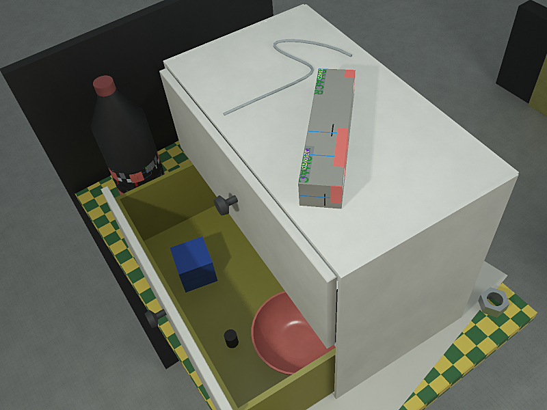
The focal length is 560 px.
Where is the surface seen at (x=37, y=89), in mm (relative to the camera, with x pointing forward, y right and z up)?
(943, -399, 196)

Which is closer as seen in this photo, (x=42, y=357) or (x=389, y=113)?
(x=389, y=113)

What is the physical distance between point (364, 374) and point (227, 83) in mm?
462

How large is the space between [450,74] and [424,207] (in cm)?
222.6

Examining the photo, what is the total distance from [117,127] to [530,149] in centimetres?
194.1

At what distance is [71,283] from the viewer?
2045mm

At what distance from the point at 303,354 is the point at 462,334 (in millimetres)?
252

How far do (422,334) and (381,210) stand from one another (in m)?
0.315

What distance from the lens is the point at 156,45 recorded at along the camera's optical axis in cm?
102.6

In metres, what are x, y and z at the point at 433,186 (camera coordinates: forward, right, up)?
(0.625, 0.180, 0.020)

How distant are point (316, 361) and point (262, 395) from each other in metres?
0.082

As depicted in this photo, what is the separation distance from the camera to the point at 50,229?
2211 millimetres

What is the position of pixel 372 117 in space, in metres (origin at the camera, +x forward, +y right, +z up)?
(0.704, 0.125, 0.111)

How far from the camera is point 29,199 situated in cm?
232.2

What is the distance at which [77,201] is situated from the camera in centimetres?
114.8

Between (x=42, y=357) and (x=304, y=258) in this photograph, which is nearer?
(x=304, y=258)

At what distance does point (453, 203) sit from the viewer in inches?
23.95

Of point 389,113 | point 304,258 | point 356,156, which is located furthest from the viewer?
point 389,113

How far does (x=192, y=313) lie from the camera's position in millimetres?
919

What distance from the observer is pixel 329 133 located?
635 mm

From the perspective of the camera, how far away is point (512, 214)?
2.097m

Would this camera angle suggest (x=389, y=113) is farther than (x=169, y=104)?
No

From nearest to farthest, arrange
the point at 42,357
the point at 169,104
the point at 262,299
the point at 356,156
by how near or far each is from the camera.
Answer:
the point at 356,156
the point at 169,104
the point at 262,299
the point at 42,357
